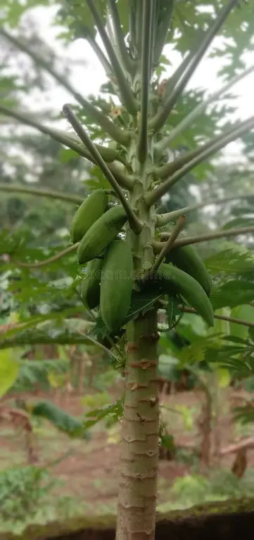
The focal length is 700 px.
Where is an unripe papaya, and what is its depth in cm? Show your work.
Pixel: (116, 285)
Edges: (112, 332), (120, 240)
Size in pixels = sqrt((120 - 112)**2 + (332 - 240)**2) = 92 px
Real size ~ 21.6 cm
Depth = focal length * real size / size in pixels = 700 * 21.6 / 92 = 164.3 cm
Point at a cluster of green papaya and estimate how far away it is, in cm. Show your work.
Pixel: (119, 265)
Edges: (70, 231), (212, 313)
Size in pixels = sqrt((212 - 70)**2 + (313 - 231)**2) = 164 px
Real size ~ 39.5 cm
Depth = focal length * real size / size in pixels = 700 * 39.5 / 164 = 168.6 cm
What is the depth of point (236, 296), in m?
1.90
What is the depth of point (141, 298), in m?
1.73
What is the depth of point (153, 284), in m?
1.76
